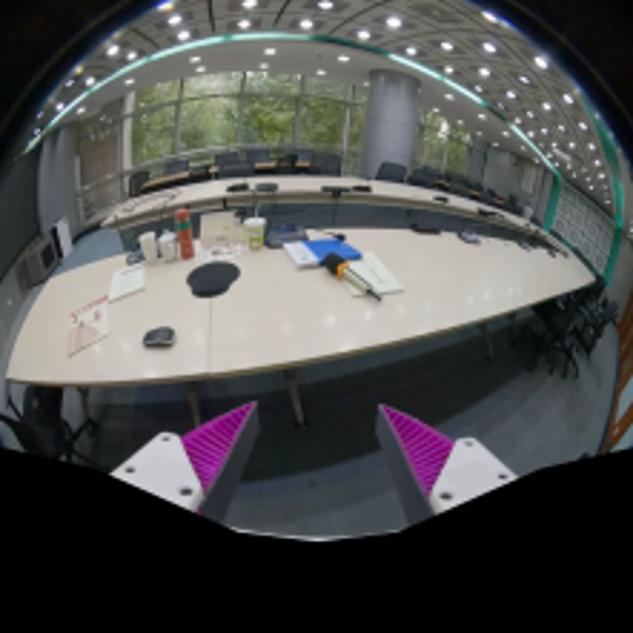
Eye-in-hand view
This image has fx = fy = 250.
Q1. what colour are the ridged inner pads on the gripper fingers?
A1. They're bright magenta.

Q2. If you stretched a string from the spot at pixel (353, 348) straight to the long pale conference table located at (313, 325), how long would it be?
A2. About 5.3 in

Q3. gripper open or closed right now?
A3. open

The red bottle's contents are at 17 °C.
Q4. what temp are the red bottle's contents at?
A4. 17 °C

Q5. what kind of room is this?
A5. a conference room

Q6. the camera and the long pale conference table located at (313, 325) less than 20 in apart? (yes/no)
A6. No

